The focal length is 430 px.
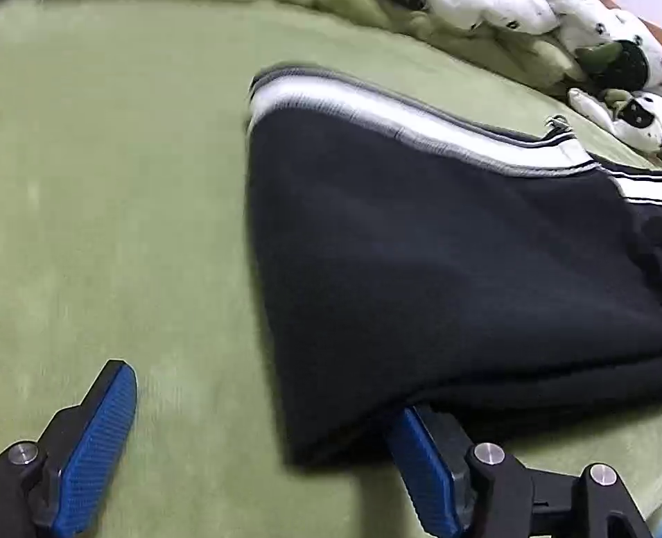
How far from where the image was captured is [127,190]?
0.21 meters

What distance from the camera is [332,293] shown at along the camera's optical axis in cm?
15.1

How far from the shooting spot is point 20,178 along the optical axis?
19.5 centimetres

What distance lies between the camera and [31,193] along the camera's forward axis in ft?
0.62

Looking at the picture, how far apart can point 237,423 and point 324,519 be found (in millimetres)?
45

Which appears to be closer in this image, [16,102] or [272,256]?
[272,256]

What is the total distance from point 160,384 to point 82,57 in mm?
396

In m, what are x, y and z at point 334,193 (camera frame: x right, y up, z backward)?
(0.002, 0.034, -0.192)

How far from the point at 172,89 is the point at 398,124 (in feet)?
0.66

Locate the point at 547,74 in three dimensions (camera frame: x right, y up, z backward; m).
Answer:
(0.491, 0.406, -0.773)

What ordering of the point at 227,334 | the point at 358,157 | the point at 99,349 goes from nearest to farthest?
the point at 99,349 → the point at 227,334 → the point at 358,157

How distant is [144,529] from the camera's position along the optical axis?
0.10 meters

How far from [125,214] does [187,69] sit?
0.24m

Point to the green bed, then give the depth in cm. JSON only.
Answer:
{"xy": [18, 206], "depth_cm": 17.8}

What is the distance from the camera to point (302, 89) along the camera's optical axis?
0.842ft

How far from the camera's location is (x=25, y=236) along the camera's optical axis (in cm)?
16.6

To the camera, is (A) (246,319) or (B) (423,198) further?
(B) (423,198)

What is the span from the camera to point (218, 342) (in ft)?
0.52
